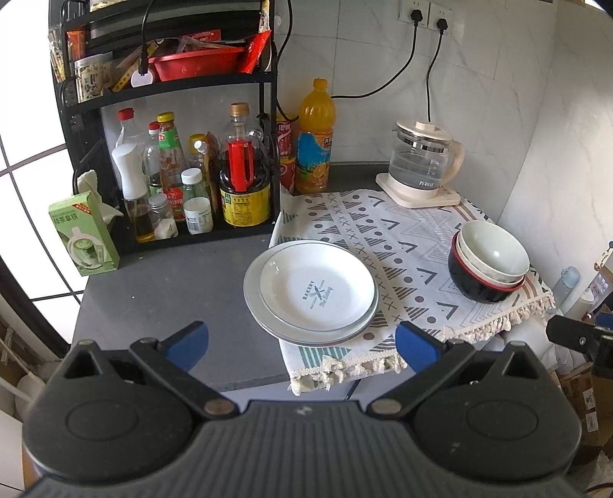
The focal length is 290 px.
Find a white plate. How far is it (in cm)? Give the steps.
Position in the image: (318, 287)
Endpoints: (259, 285), (374, 289)
Apparent size = √((374 − 259)² + (289 − 285)²) = 115 px
True size ≈ 17.5 cm
Depth = focal length × true size ÷ apparent size = 290 × 17.5 ÷ 115 = 44.1 cm
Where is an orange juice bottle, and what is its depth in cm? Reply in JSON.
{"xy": [318, 113], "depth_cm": 56.2}
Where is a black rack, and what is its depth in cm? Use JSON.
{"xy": [81, 120], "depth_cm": 39.9}
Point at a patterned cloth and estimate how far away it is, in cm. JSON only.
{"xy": [403, 246], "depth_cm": 57.1}
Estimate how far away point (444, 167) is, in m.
0.640
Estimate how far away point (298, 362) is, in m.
0.373
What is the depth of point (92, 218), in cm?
39.4
